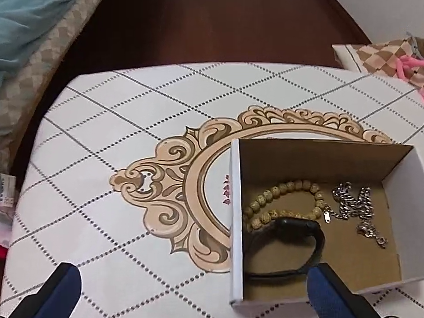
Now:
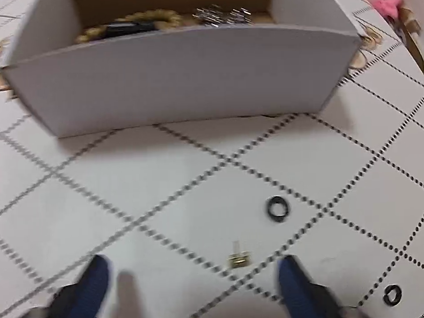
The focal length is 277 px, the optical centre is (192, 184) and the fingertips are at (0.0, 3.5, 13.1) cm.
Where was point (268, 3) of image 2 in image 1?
[384, 178]
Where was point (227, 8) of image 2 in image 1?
[356, 185]
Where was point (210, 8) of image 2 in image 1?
[345, 186]
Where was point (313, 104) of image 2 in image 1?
[402, 283]
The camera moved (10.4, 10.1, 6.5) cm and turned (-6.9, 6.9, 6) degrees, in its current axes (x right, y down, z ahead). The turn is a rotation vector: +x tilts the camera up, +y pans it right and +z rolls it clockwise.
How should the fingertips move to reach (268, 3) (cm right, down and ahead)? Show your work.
In image 1: (384, 178)
Lens distortion: too large to triangulate
Depth ≈ 19.6 cm
Right of the camera ≈ 6.6 cm
Down from the camera ≈ -15.6 cm
Offset = (right, down, depth) − fingertips = (6.6, -15.6, 19.6) − (0.0, 3.5, 13.1) = (6.6, -19.1, 6.5) cm
Would the fingertips close on that exact spot? no
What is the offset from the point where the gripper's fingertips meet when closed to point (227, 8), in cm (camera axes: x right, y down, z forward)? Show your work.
In image 1: (356, 185)
Lens distortion: too large to triangulate
Depth ≈ 20.0 cm
Right of the camera ≈ 3.0 cm
Down from the camera ≈ -15.0 cm
Offset = (right, down, depth) − fingertips = (3.0, -15.0, 20.0) − (0.0, 3.5, 13.1) = (3.0, -18.5, 6.9) cm
Would the fingertips close on that exact spot? no
